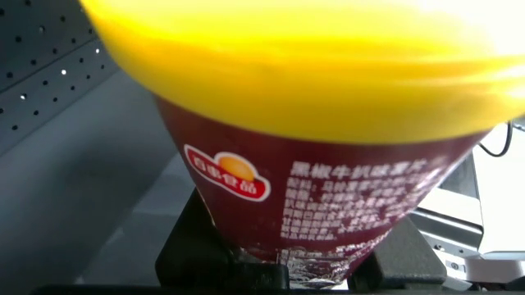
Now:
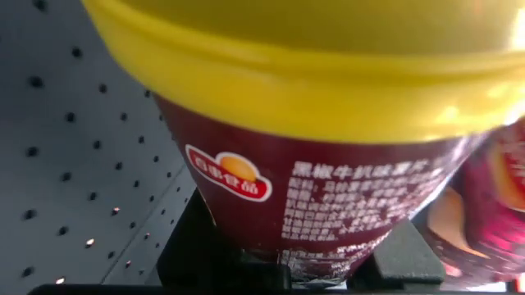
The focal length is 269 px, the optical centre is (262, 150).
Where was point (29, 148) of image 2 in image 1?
out of view
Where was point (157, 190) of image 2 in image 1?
[18, 70]
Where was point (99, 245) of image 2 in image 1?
out of view
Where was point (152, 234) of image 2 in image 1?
[9, 112]
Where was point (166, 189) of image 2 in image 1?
[30, 75]
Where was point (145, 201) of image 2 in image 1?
[1, 74]
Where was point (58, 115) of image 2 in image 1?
out of view
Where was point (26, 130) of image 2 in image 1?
out of view
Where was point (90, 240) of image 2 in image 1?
out of view
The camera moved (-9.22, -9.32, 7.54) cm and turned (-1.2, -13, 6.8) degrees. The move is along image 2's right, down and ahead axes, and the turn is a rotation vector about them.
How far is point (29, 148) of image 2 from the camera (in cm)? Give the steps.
Same point in image 1: out of view, so can't triangulate
Depth by eye ≈ 13.4 cm
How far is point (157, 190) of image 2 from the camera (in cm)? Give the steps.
Same point in image 1: (18, 70)
Lens distortion: small
With the camera's turn undone = (18, 70) rotated by (1.2, 13, -6.8) degrees = (104, 99)
Shift in y = 99 - 190 = -91 px
Pixels from centre = 99 - 150 = -51 px
Depth = (focal length * move down - pixels from centre * move ahead) / shift = (269 * (-9.32) - (-51) * 7.54) / (-91) = (-2507.08 - (-384.54)) / (-91) = -2122.54 / (-91) = 23.3 cm
